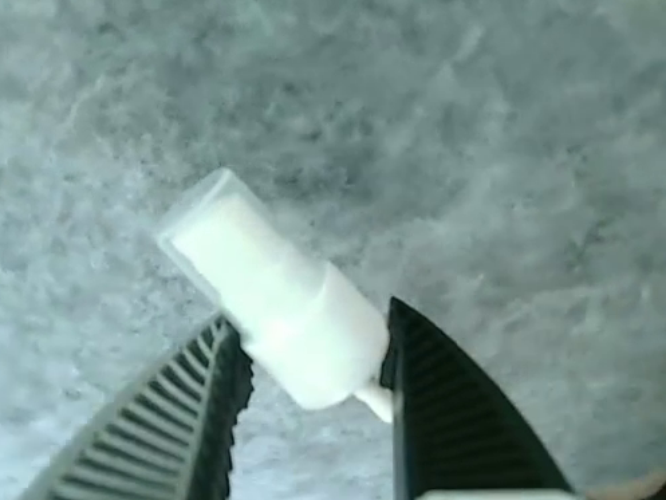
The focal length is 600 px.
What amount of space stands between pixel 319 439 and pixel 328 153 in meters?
0.088

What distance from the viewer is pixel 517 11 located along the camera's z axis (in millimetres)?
125

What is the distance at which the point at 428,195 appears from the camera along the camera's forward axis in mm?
143

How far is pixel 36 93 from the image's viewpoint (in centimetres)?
12.5

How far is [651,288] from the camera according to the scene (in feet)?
0.530

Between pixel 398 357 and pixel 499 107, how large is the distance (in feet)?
0.197

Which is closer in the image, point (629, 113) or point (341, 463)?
point (629, 113)

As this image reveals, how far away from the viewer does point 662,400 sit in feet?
0.599

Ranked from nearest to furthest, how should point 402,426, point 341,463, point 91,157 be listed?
point 402,426 < point 91,157 < point 341,463

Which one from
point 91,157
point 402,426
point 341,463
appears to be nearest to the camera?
point 402,426

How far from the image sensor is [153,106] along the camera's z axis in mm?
128

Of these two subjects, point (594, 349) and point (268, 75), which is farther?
point (594, 349)

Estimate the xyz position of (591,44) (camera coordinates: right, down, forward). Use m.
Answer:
(0.055, -0.043, 0.129)

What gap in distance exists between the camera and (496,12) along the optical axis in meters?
0.124

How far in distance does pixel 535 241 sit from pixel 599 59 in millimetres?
44

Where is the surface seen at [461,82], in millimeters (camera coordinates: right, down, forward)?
(28, -36, 131)

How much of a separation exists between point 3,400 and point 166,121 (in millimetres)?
93

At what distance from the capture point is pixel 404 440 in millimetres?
94

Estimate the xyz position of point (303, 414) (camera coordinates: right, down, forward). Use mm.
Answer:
(-8, 47, 174)

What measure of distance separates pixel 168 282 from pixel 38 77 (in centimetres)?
5.4

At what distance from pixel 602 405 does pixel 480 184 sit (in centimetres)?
8.6

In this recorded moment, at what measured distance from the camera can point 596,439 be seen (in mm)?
188

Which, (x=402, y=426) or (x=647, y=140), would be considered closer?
(x=402, y=426)
